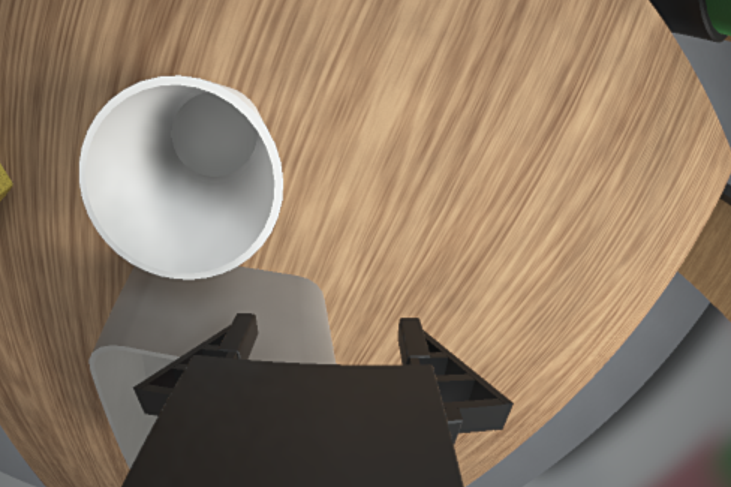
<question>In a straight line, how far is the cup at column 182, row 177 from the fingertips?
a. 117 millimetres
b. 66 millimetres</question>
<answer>a</answer>
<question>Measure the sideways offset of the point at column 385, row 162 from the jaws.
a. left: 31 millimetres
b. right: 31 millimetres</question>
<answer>b</answer>
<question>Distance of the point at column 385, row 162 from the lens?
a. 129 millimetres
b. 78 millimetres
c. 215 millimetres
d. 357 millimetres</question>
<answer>c</answer>
